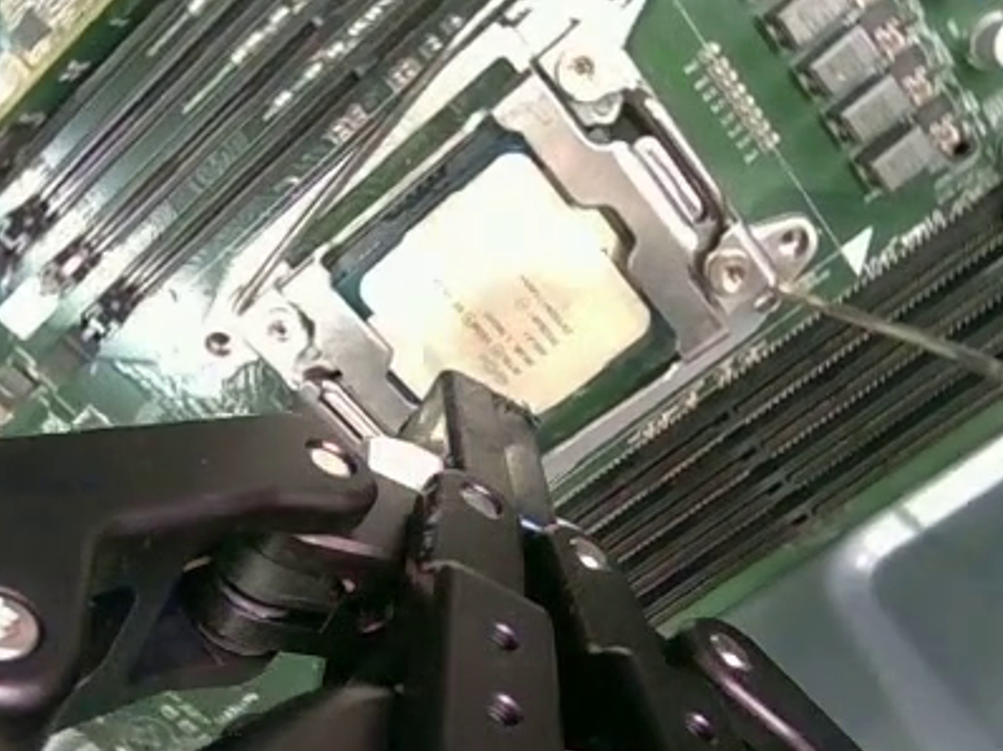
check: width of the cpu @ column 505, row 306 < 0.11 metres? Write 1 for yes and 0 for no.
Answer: 1
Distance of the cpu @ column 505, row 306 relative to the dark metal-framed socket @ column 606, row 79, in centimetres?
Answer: About 4.2 centimetres, straight-line.
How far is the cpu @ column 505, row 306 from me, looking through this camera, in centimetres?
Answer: Roughly 18.4 centimetres from the viewpoint.
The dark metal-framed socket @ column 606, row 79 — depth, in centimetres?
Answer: Roughly 17.0 centimetres.
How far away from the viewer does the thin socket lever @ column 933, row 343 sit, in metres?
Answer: Somewhere near 0.192 metres.
